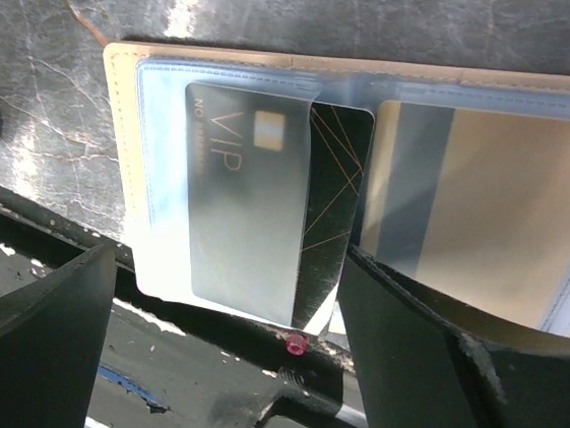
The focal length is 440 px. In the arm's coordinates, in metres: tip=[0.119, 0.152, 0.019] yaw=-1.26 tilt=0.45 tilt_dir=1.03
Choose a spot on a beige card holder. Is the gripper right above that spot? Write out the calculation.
Beige card holder: pixel (492, 278)
Going straight down, the gripper lands at: (231, 242)
Offset right in the image ≈ 0.083 m
Offset up in the image ≈ 0.003 m
Image right, in the arm's axes = (cos(yaw), sin(yaw)) = (cos(-1.26), sin(-1.26)) = (0.306, -0.952)
Image up, in the arm's axes = (-sin(yaw), cos(yaw)) = (0.952, 0.306)
Move = offset right * image right + offset up * image up = 0.083 * (0.306, -0.952) + 0.003 * (0.952, 0.306) = (0.028, -0.078) m
New position = tip + move = (0.119, 0.152) + (0.028, -0.078) = (0.147, 0.074) m
Distance to move = sqrt(0.028^2 + (-0.078)^2) = 0.083 m
Lined up (within 0.02 m)? 0.083 >= 0.02, so no
